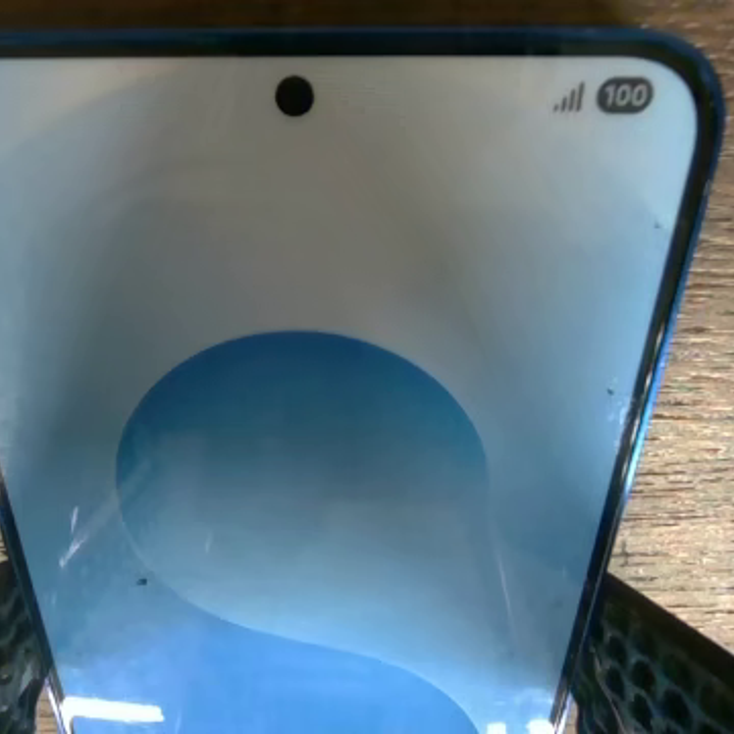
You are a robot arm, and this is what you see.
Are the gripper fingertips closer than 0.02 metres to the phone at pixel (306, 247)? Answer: No.
